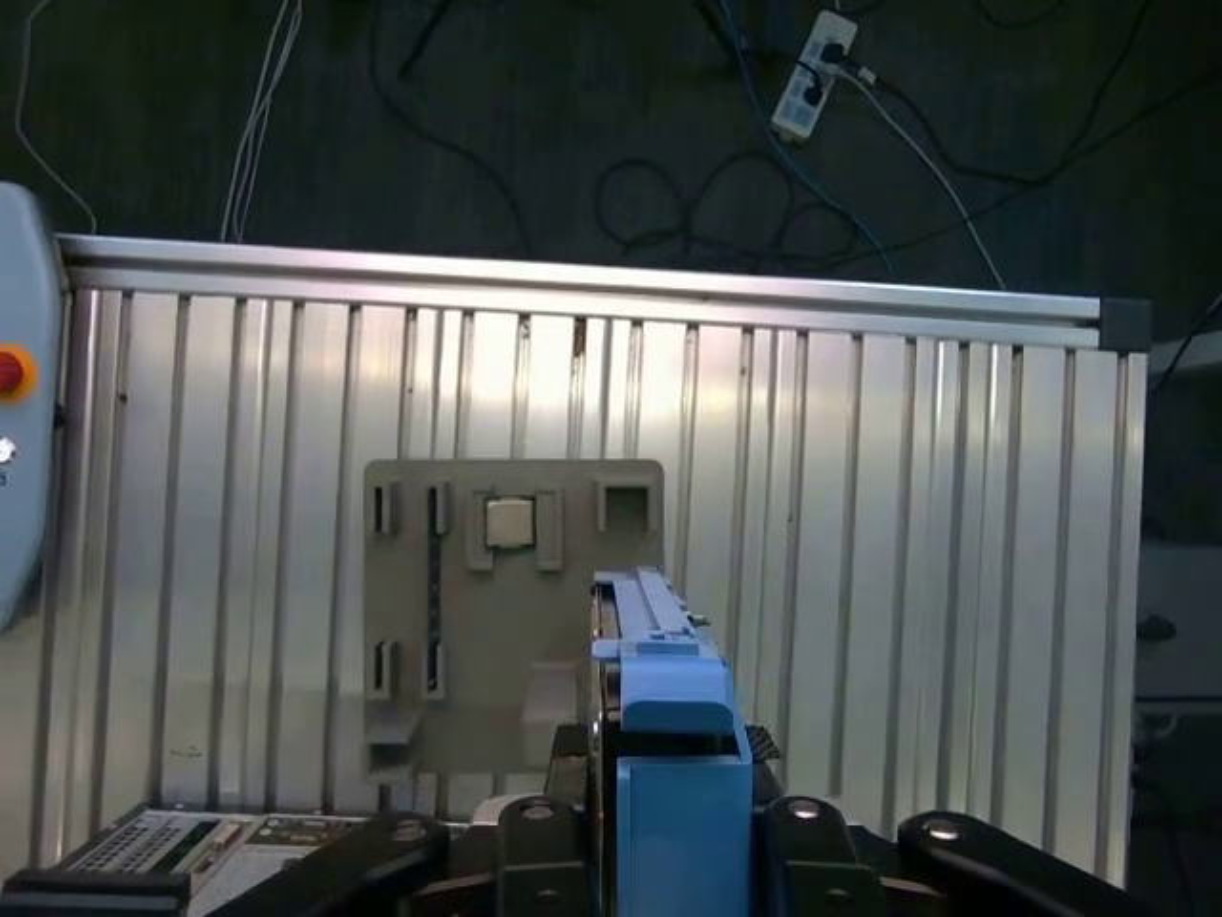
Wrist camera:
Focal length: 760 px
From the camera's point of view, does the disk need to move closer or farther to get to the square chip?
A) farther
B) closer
A
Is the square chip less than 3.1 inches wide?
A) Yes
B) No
A
